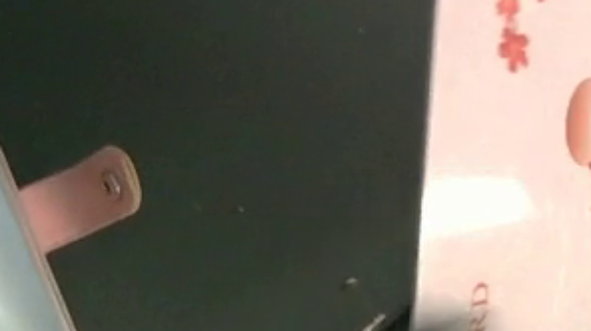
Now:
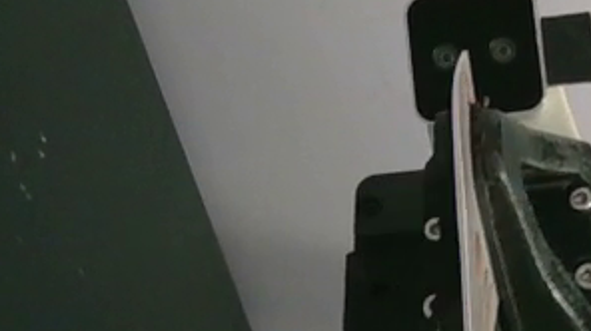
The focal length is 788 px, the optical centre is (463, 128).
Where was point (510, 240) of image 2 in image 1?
moved
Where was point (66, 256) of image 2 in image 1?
[349, 12]
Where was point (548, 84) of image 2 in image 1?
moved
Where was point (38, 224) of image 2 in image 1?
out of view
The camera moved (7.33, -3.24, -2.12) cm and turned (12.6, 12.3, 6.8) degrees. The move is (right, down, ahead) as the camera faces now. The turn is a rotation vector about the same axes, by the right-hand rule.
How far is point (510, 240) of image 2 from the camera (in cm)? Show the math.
Same point in image 1: it moved, so can't triangulate
Estimated depth ~ 15.8 cm
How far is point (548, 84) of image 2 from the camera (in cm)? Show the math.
Same point in image 1: it moved, so can't triangulate
Estimated depth ~ 24.8 cm
